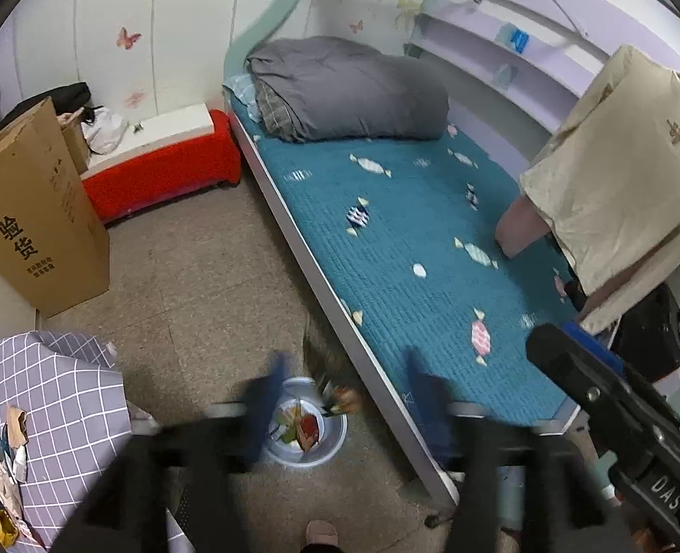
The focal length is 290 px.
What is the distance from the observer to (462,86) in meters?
1.28

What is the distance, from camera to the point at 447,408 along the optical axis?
81 millimetres

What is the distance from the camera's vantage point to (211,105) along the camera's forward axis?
121.7cm

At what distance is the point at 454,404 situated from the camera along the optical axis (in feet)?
0.27

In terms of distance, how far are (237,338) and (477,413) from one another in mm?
1021

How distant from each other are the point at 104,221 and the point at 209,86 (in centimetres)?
86.0

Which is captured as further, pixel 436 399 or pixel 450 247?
pixel 450 247

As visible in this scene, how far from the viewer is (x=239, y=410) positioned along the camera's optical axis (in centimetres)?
9.1

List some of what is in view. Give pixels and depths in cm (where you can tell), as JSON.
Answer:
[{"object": "teal cover", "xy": [410, 251], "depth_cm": 80.1}, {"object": "checked table", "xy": [63, 418]}, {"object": "beige shirt", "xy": [620, 173]}, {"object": "cardboard box", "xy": [31, 205]}, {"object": "dark snack wrapper", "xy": [330, 372]}, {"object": "grey duvet", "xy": [346, 96], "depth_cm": 90.7}]

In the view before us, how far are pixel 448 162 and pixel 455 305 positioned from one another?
752 millimetres

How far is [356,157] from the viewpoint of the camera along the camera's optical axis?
101.7 centimetres

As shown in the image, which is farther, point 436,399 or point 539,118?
point 539,118

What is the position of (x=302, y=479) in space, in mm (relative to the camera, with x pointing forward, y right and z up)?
(760, -127, -666)

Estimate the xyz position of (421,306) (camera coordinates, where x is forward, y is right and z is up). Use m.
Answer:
(0.702, 0.208, -0.077)

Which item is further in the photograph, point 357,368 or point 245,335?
point 245,335

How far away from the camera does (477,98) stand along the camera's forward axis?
123.1 cm

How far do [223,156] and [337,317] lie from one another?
0.97 meters

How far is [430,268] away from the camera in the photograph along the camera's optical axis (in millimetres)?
780
